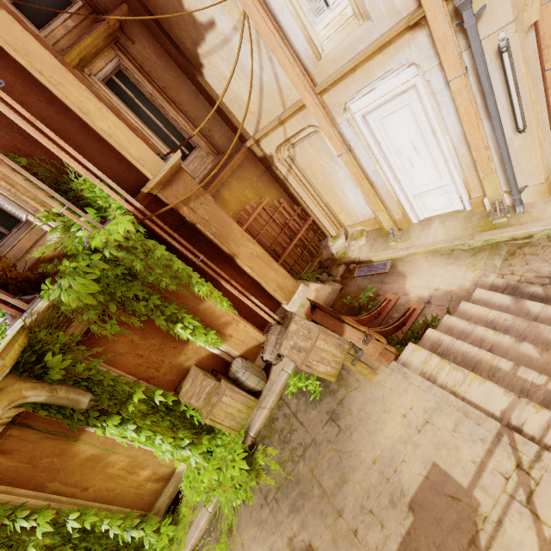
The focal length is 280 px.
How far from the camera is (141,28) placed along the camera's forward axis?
6328 mm

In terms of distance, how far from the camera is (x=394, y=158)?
6863 mm

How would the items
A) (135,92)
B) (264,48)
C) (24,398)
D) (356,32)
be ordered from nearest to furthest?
(24,398), (356,32), (264,48), (135,92)

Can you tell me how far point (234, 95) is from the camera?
7.07 meters

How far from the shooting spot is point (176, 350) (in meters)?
5.89

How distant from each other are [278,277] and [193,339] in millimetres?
2474

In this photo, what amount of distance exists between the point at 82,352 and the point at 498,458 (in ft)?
21.1

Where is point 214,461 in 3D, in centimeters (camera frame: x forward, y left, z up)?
(570, 126, -386)

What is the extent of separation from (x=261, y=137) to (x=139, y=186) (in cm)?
372

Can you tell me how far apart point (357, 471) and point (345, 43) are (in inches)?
301

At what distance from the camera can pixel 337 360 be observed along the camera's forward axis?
212 inches

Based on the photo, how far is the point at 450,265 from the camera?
6641 mm

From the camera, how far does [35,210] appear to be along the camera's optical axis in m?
4.54

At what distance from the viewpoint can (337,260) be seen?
9.31m

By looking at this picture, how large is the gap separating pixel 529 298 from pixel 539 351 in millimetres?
1532

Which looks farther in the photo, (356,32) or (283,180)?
(283,180)

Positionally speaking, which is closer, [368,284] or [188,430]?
[188,430]

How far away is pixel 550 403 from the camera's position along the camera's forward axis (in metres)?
3.54

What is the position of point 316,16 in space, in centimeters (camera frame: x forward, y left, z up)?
(545, -81, 512)

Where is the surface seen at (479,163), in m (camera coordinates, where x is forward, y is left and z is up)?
(5.81, -4.30, 2.37)

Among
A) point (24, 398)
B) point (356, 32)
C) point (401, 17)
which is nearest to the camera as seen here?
point (24, 398)

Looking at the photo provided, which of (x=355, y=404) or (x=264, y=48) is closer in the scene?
(x=355, y=404)

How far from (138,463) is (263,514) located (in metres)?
2.78
